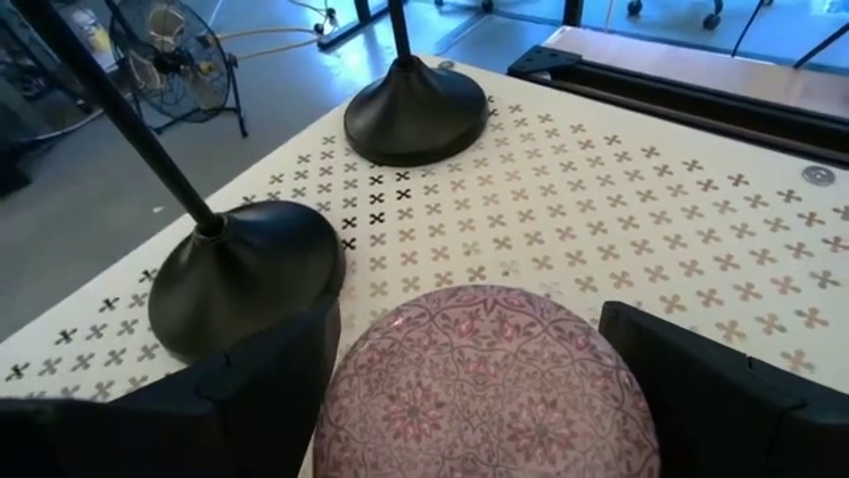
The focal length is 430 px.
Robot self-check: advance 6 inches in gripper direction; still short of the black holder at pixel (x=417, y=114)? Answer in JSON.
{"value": false}
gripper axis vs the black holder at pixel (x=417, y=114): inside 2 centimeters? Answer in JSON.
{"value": false}
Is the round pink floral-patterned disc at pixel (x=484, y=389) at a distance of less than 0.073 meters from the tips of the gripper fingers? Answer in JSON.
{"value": true}
